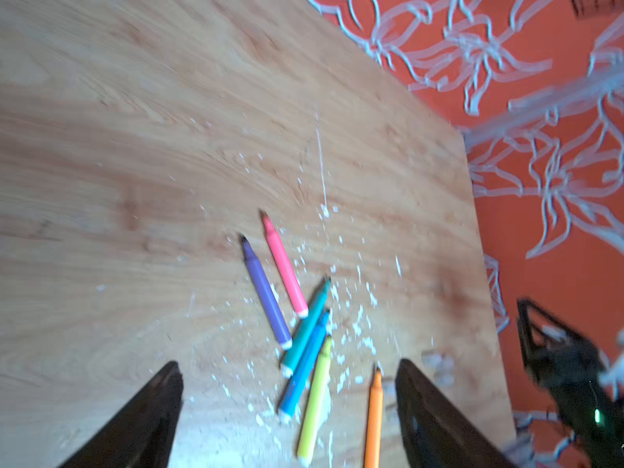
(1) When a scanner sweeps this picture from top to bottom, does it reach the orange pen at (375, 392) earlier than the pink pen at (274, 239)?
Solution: No
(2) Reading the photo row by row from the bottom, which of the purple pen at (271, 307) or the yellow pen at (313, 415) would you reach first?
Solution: The yellow pen
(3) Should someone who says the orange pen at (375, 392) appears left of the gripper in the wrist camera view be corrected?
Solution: Yes
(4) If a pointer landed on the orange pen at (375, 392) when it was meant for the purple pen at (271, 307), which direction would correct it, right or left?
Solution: Left
